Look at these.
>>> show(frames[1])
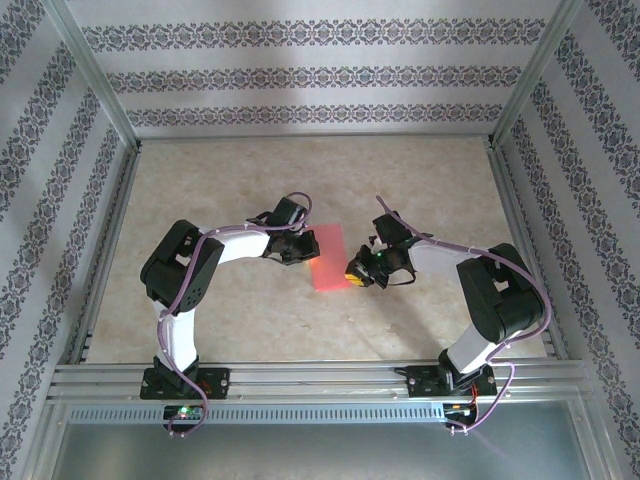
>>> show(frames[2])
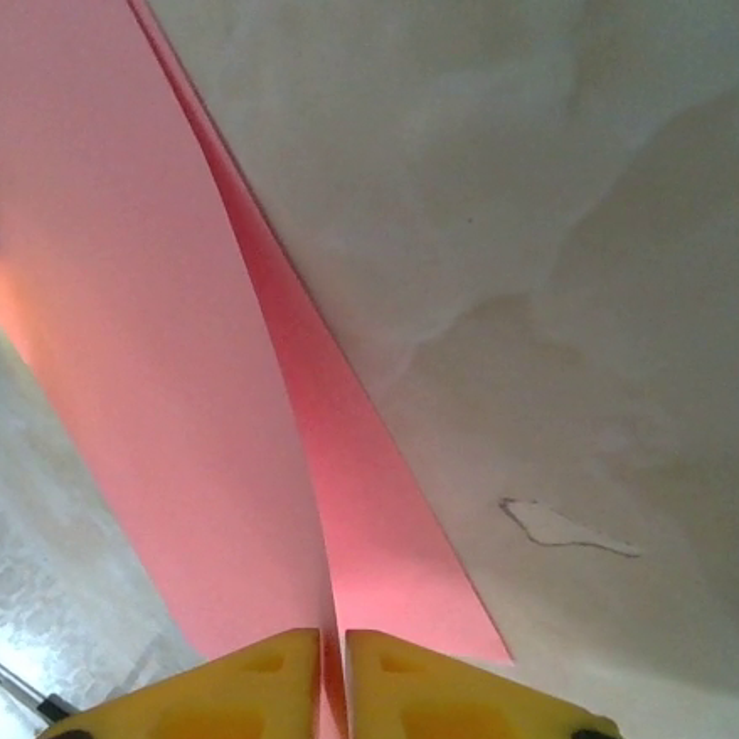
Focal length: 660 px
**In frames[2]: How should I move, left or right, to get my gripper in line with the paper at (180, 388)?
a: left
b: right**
a

